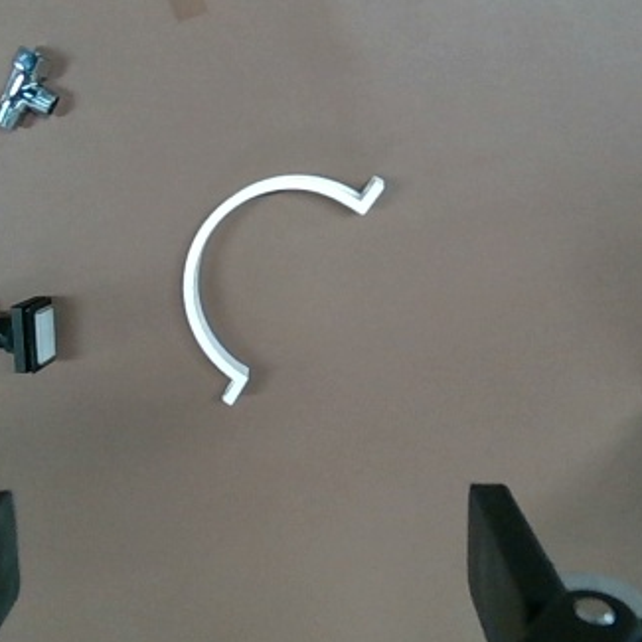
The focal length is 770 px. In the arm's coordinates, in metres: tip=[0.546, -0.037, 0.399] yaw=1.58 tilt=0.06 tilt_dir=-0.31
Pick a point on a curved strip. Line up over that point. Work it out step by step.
Curved strip: at (194, 277)
Spot straight below the gripper: (291, 219)
Error right in the image ≈ -0.071 m
Error up in the image ≈ -0.040 m
Image right, in the arm's axes = (cos(yaw), sin(yaw)) = (cos(1.58), sin(1.58)) = (-0.009, 1.000)
Image up, in the arm's axes = (-sin(yaw), cos(yaw)) = (-1.000, -0.009)
Move = error right × image right + error up × image up = -0.071 × (-0.009, 1.000) + (-0.040) × (-1.000, -0.009) = (0.041, -0.071) m
New position = tip + move = (0.546, -0.037) + (0.041, -0.071) = (0.587, -0.108) m
Distance to move = √(0.041² + (-0.071)²) = 0.082 m
Lined up before the move (within 0.02 m)? 0.082 ≥ 0.02, so no
